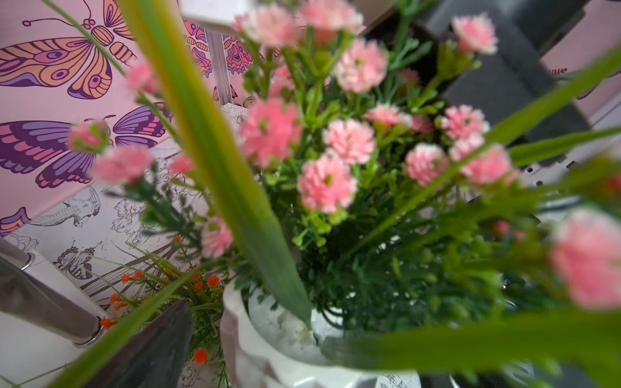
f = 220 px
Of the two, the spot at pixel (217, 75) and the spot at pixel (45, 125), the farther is the spot at pixel (217, 75).
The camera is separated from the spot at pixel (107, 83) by nineteen inches.
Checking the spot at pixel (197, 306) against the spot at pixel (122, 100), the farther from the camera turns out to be the spot at pixel (122, 100).
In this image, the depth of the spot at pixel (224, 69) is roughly twenty-nine inches.
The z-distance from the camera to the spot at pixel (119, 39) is nineteen inches.
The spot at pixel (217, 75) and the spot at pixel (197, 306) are twenty-eight inches apart.
